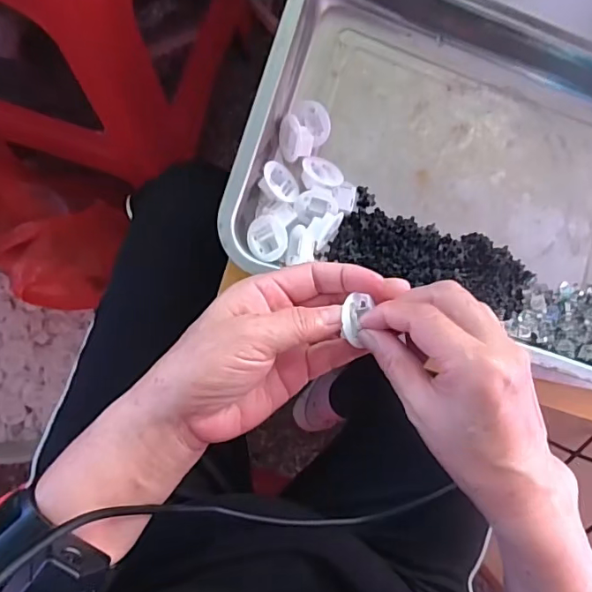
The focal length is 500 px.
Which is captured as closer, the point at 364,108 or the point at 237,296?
the point at 237,296

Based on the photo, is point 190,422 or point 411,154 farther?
point 411,154

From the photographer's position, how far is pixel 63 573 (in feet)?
0.733

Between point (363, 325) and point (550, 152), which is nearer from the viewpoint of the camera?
point (363, 325)

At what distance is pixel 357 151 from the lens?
0.430 meters

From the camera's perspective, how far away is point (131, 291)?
43.5cm

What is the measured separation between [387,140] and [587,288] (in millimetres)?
222

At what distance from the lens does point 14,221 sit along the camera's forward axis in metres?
0.855

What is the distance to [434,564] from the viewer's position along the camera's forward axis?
426 millimetres

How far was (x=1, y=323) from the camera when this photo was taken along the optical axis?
2.934 feet

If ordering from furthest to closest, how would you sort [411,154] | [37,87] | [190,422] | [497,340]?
[37,87], [411,154], [190,422], [497,340]

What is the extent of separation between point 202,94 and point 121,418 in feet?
2.096

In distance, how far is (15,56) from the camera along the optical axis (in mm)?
1013

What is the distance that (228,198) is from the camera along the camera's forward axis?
1.221 feet

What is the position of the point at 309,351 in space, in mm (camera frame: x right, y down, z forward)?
(9, 36, 316)

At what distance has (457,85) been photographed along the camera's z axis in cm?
44.6

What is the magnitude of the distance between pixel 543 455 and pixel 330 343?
14.0cm

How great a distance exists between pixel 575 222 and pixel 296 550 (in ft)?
1.218

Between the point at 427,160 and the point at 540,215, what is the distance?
4.53 inches

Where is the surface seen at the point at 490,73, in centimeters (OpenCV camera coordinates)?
(17.3, -19.6, 44.6)

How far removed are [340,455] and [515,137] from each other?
0.364 metres

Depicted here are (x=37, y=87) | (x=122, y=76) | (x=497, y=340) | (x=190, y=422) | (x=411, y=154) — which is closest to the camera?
(x=497, y=340)

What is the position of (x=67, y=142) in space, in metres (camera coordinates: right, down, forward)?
(-0.339, -0.226, 0.790)
